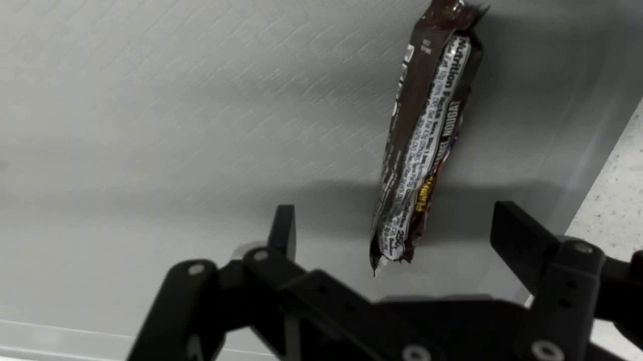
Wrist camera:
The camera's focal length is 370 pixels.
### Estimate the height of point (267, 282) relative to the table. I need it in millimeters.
106

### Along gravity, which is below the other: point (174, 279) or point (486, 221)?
point (486, 221)

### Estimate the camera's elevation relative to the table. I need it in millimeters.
179

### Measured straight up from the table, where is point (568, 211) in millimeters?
17

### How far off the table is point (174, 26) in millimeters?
0

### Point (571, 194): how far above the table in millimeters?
16

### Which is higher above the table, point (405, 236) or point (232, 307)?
point (232, 307)

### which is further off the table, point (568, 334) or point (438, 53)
point (568, 334)

